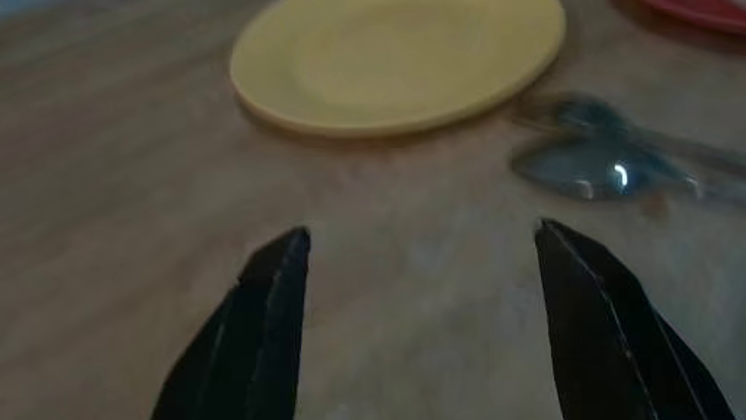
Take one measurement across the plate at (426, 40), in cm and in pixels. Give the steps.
Physical span ~ 19.5 cm
Endpoints: (229, 69), (565, 21)
Span in the image = sqrt((565 - 229)**2 + (69 - 21)**2) = 339 px
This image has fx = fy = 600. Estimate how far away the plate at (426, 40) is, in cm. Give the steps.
Depth = focal length * physical span / span in the image = 600 * 19.5 / 339 = 34.5 cm
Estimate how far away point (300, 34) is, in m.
0.385
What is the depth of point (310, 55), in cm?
36.7
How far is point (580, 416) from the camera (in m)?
0.083
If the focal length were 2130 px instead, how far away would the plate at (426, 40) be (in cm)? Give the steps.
Depth = focal length * physical span / span in the image = 2130 * 19.5 / 339 = 122.5 cm
